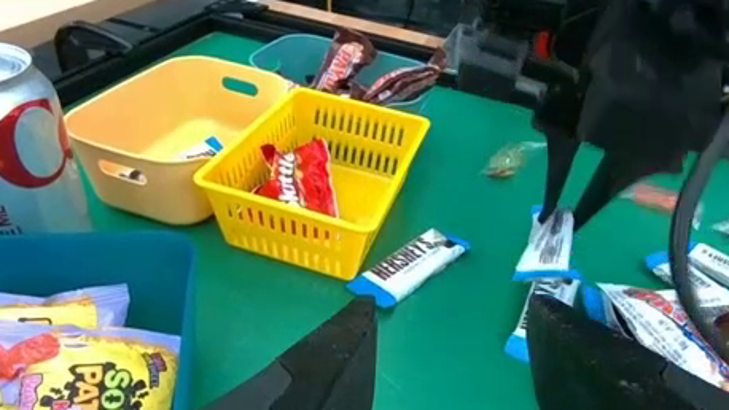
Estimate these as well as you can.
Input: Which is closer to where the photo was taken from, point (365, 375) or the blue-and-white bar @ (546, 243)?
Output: point (365, 375)
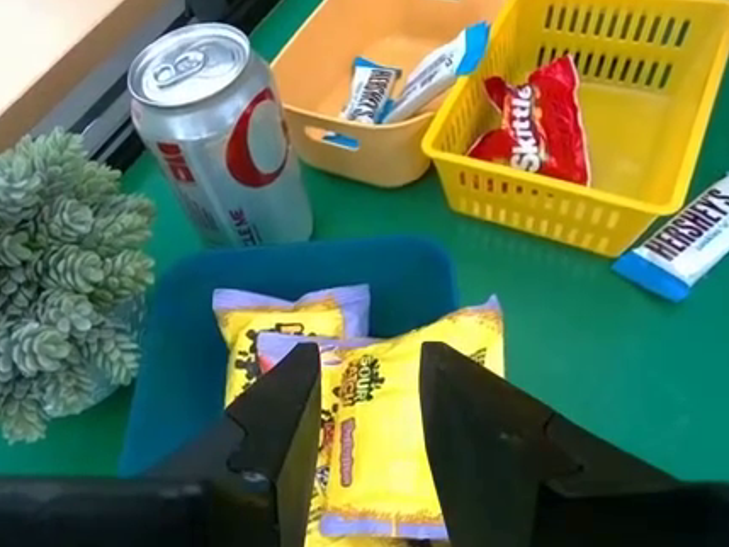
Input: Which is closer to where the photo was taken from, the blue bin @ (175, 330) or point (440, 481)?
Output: point (440, 481)
